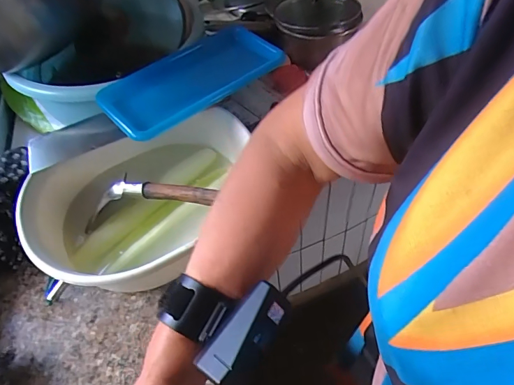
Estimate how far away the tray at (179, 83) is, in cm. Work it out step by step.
Endpoints: (112, 121), (268, 42)
Real size: about 26.6 cm
Size in pixels = sqrt((268 - 112)^2 + (121 - 42)^2) = 175 px
Focal length: about 400 px
Distance = focal length * real size / size in pixels = 400 * 26.6 / 175 = 60.8 cm
